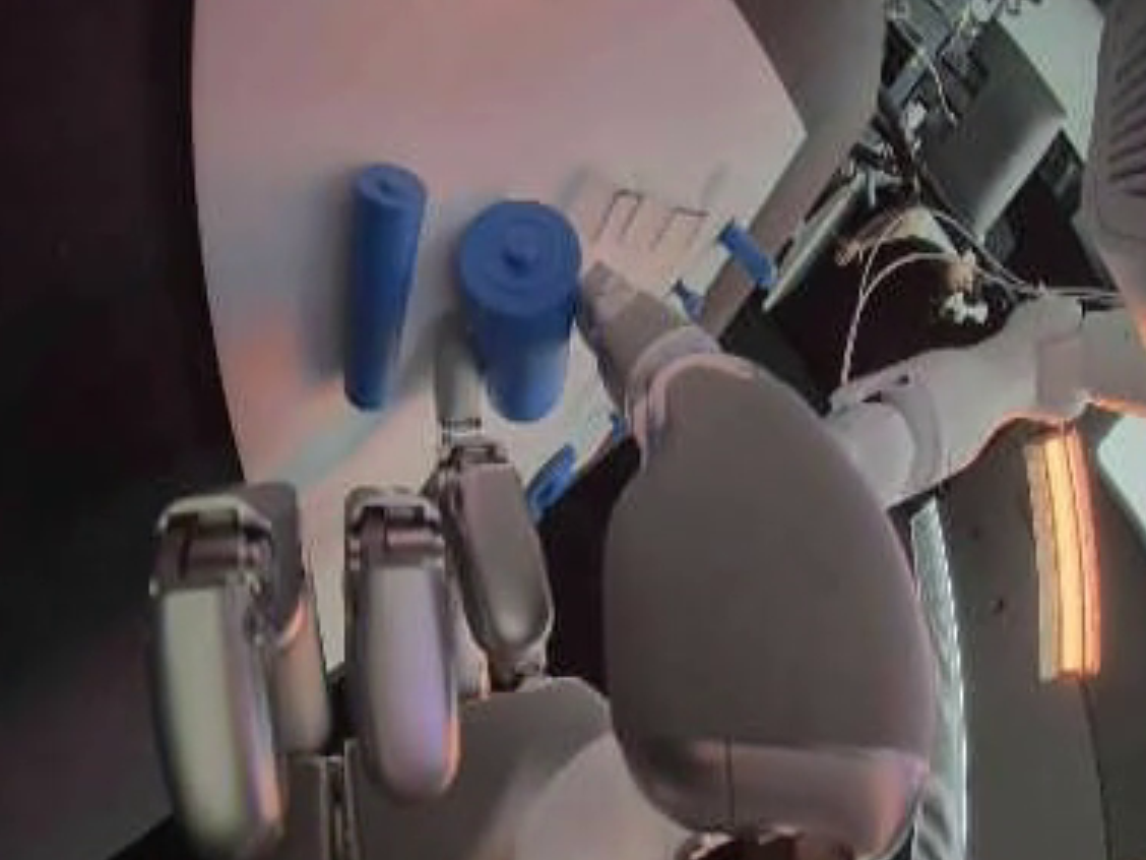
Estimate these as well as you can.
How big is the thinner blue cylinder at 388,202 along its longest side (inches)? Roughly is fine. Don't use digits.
Two inches
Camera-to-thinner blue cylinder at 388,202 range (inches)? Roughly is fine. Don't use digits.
Three inches
